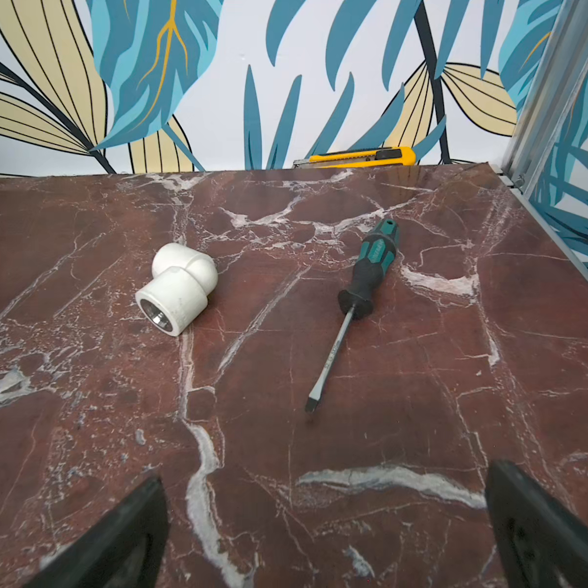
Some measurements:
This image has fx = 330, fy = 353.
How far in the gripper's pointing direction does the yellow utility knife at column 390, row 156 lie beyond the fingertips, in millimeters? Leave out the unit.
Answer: 387
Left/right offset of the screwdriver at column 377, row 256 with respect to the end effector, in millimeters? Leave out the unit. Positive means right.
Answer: +36
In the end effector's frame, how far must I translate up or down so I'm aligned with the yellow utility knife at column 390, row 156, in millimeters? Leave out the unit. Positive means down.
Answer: -42
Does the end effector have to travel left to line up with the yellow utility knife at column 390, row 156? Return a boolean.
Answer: False
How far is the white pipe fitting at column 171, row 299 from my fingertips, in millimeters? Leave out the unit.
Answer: 171
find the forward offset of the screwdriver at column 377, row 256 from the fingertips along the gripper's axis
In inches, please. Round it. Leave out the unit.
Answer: 7
